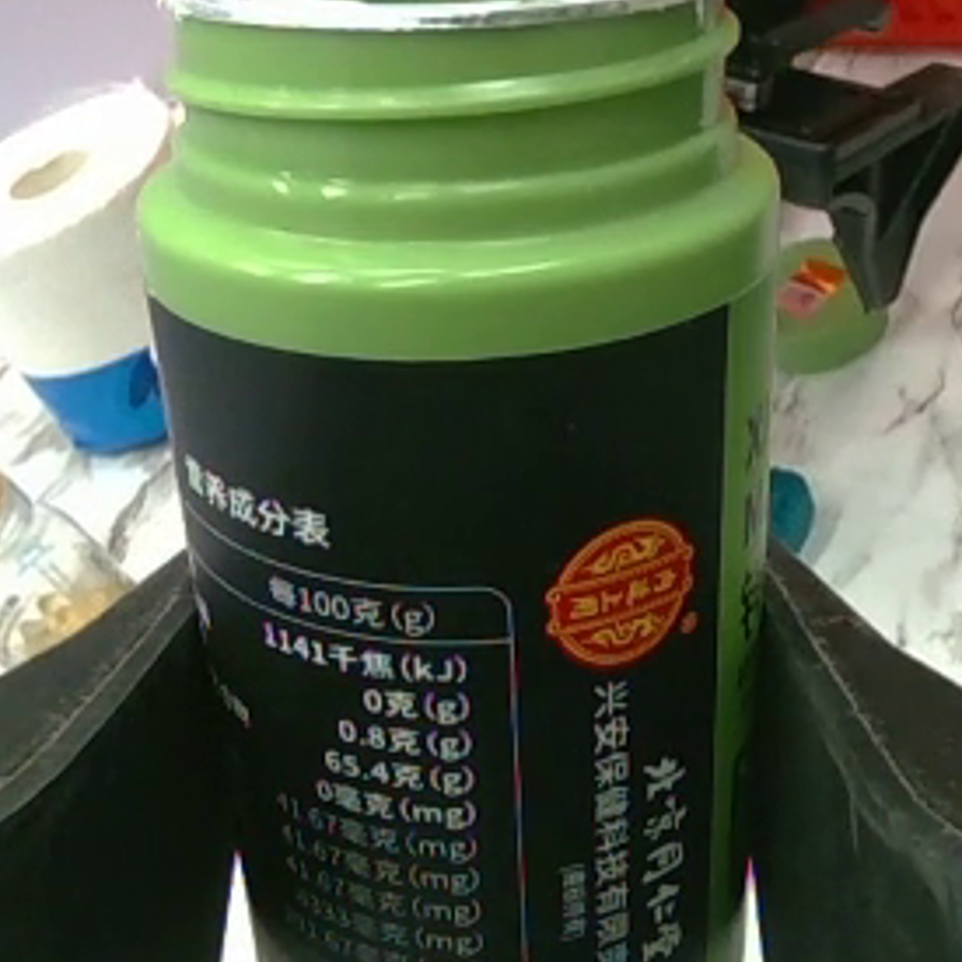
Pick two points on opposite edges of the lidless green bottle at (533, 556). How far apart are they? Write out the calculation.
True span: about 4.5 cm
Opposite edges: (194, 556), (760, 556)
Span in pixels = 760 - 194 = 566 px
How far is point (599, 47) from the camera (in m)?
0.088
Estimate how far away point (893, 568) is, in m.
0.405
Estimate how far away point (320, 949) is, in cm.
11.6
